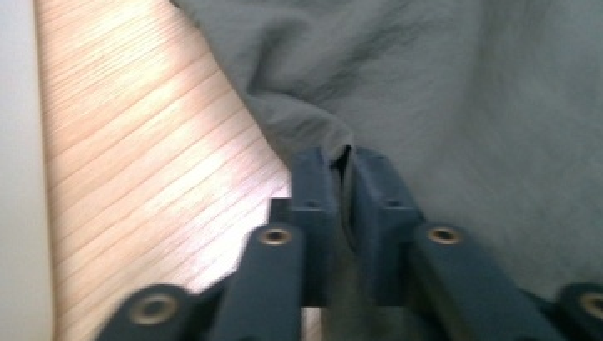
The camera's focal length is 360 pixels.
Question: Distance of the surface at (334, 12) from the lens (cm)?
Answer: The estimated depth of the surface at (334, 12) from the camera is 13.3 cm.

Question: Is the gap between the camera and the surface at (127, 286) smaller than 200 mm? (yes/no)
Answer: Yes

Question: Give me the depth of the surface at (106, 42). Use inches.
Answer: In this image, the depth of the surface at (106, 42) is roughly 5.9 in.

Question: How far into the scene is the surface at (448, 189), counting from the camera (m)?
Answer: The range from the camera to the surface at (448, 189) is 0.099 m.

